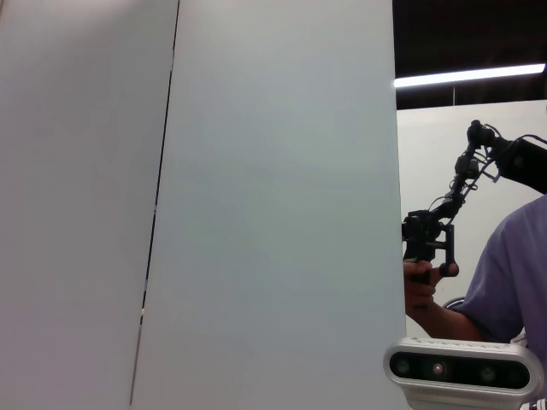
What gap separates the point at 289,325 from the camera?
2.531 feet

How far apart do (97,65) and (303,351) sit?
486 mm

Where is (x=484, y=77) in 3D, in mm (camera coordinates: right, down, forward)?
(1761, -1058, 4270)

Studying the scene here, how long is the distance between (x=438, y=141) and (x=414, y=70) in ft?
3.57

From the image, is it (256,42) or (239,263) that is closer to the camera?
(239,263)

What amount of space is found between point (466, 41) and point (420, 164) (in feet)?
3.99

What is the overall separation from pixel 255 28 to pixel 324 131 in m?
0.24

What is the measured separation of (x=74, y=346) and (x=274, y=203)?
1.192 feet

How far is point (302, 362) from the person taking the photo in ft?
2.47

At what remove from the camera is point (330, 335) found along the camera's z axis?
0.76 meters

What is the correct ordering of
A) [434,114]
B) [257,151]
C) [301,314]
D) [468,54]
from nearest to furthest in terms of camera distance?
[301,314] → [257,151] → [434,114] → [468,54]

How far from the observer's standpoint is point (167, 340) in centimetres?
78.7

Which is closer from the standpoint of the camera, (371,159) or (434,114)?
(371,159)

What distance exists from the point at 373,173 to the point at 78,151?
44.2cm

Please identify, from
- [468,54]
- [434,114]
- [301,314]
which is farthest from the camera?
[468,54]

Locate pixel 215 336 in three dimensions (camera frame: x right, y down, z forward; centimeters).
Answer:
(-7.7, 19.4, 78.1)

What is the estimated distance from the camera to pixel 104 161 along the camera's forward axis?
0.69 m

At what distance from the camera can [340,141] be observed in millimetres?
852

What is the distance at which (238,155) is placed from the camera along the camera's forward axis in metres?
0.87

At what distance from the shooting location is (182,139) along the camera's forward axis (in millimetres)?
893

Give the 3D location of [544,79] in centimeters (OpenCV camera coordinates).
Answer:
(222.7, -102.5, 421.9)

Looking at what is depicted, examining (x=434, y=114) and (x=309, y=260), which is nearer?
(x=309, y=260)

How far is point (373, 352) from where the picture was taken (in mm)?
745
